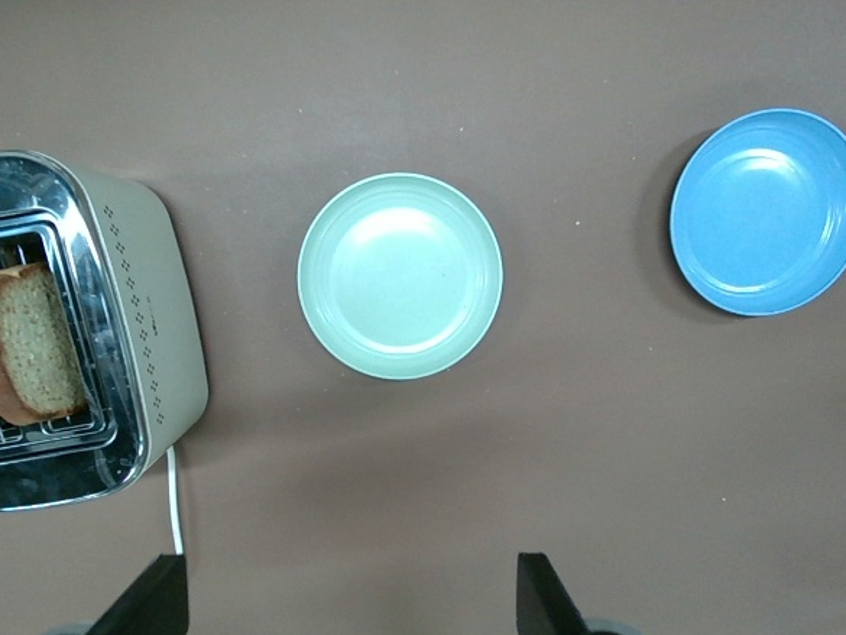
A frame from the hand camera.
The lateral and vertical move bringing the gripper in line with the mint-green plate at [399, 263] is 20 mm to the right and 116 mm up.
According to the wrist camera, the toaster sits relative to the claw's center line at 138 mm up.
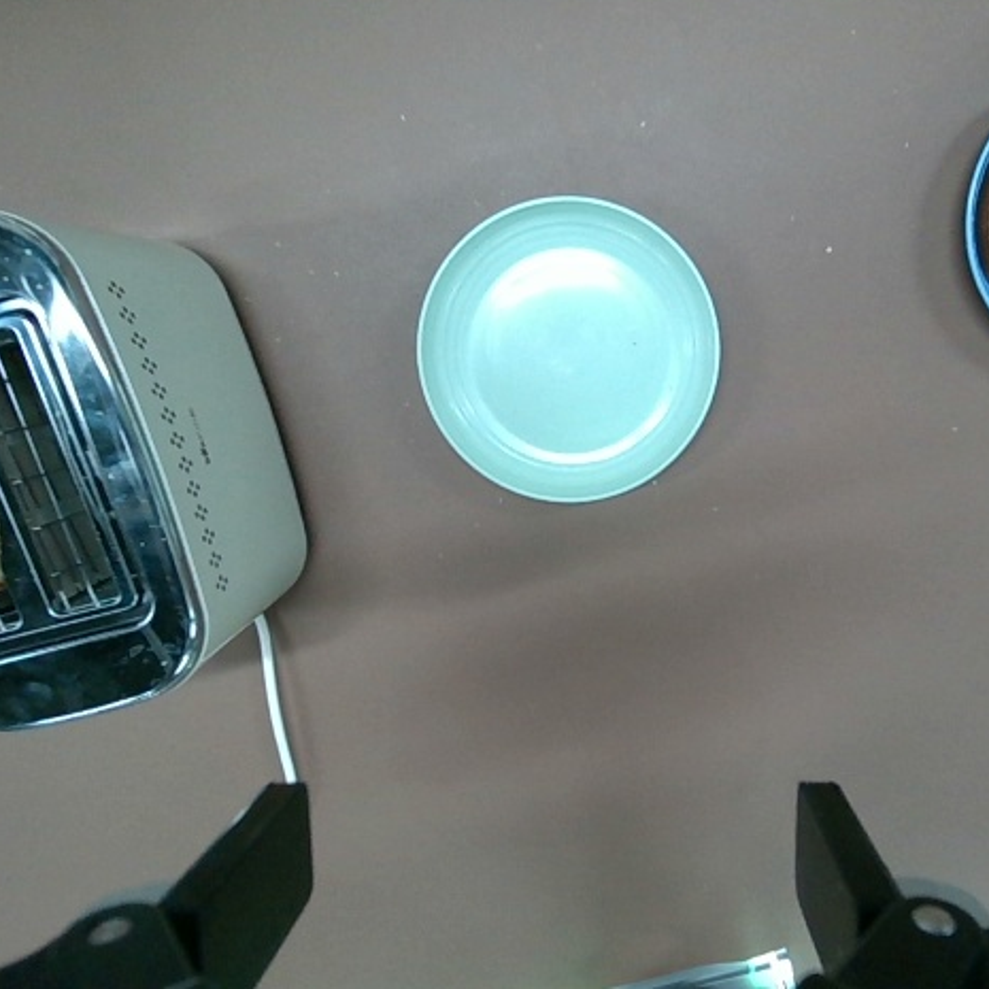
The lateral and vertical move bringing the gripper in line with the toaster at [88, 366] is 233 mm to the left and 99 mm up.
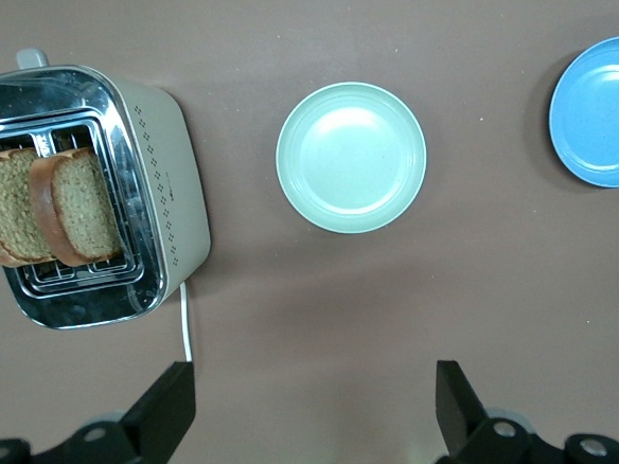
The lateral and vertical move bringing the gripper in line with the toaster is 242 mm to the left and 139 mm up.
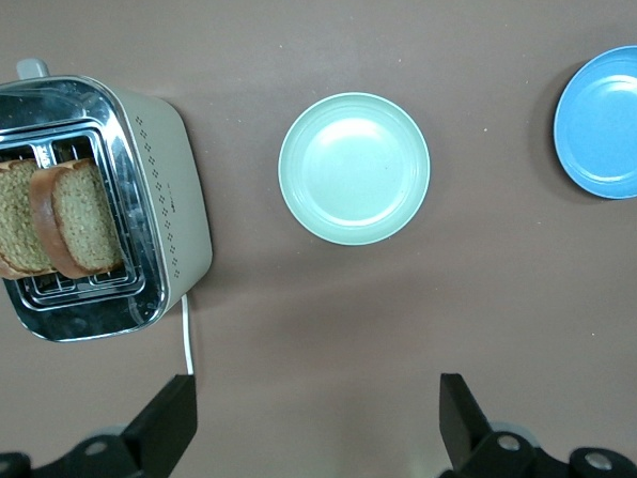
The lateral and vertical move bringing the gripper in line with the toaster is 245 mm to the left and 138 mm up.
